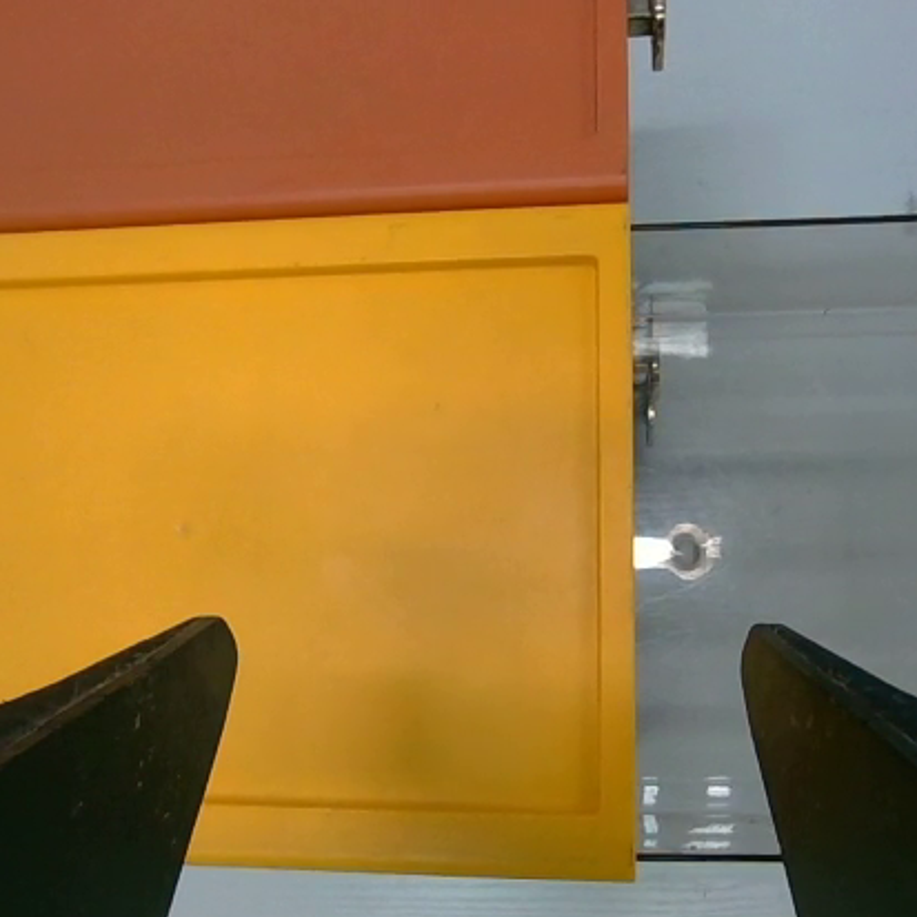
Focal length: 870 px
[request] Swiping the yellow lid near (218, 525) away from the gripper: right or left, from the camera's view?
Options: right | left
[reply] left
[request] If a pan meant to centre the orange lid near (218, 103) went the wrong way, which edge of the view would the orange lid near (218, 103) drift toward, right or left?
Options: left | right
[reply] left
